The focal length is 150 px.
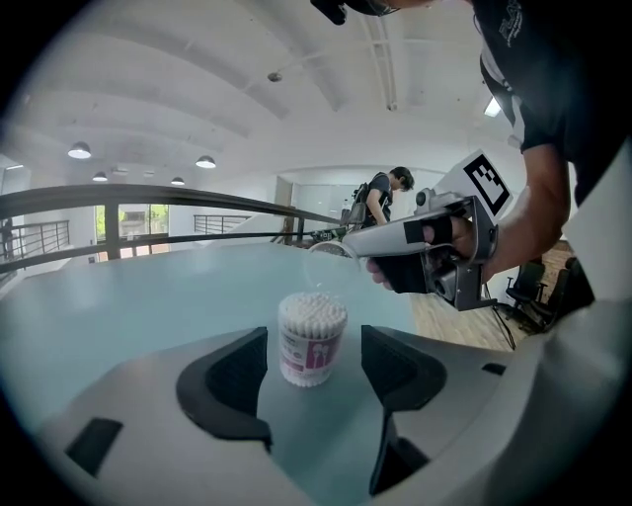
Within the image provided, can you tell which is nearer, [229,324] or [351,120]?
[229,324]

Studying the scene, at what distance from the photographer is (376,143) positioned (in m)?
2.372

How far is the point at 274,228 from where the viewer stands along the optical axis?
10.810 feet

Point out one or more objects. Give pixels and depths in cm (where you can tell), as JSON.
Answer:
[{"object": "clear lid", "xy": [330, 261]}, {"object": "person", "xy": [381, 198]}, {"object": "container", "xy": [311, 339], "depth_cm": 10.5}]

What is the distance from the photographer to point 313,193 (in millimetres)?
5052

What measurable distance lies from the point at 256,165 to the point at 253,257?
4269mm

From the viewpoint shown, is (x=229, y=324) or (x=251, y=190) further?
(x=251, y=190)

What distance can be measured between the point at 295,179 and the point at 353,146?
2.606m

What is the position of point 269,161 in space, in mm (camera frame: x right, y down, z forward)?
(-1236, -2459, 3510)

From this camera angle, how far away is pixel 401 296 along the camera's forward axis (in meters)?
0.359

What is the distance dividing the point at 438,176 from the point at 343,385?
3.393 meters

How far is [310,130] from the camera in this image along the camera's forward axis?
287.6 centimetres

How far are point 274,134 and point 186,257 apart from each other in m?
4.306

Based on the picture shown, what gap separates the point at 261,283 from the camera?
0.364 m

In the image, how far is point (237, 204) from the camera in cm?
81.0

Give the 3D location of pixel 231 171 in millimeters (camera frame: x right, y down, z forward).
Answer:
(-2760, -2715, 4168)

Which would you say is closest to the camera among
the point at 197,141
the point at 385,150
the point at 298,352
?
the point at 298,352

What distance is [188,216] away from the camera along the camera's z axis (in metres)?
5.123
